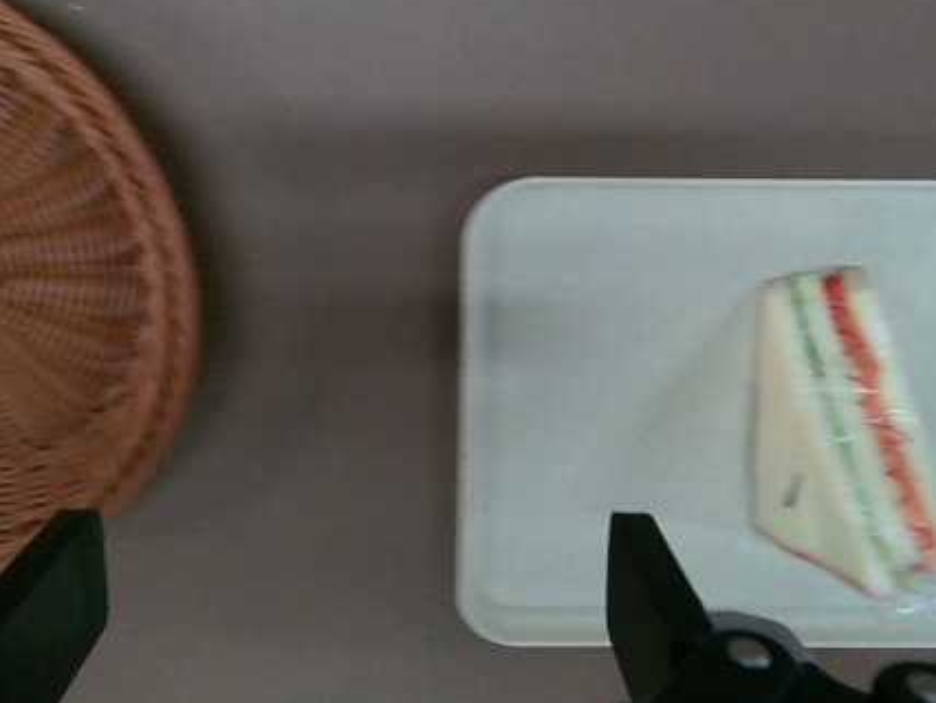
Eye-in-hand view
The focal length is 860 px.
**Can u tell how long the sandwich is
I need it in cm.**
Estimated 14.6 cm.

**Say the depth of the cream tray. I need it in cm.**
Approximately 43.8 cm.

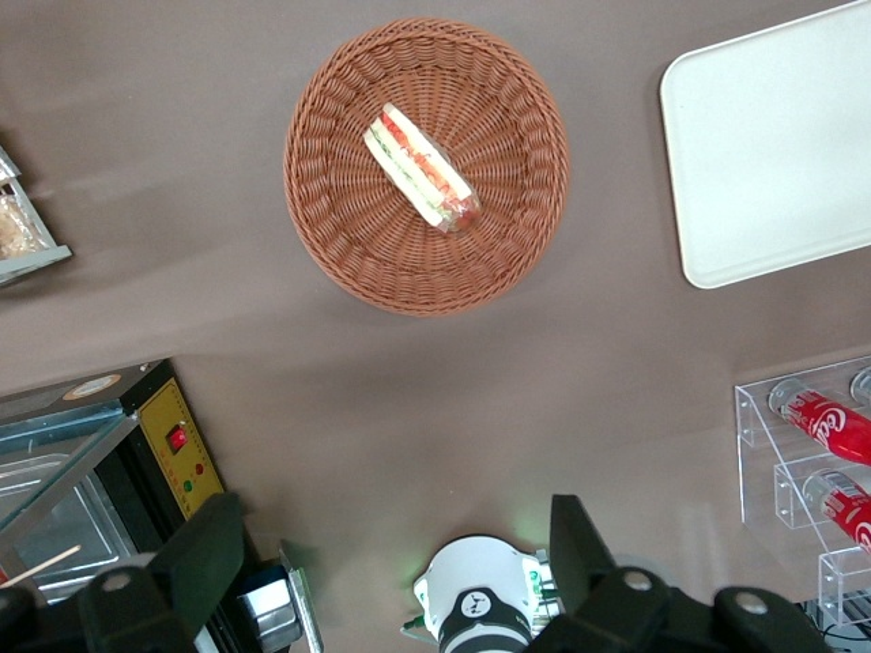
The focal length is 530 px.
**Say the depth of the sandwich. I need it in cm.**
Approximately 49.9 cm.

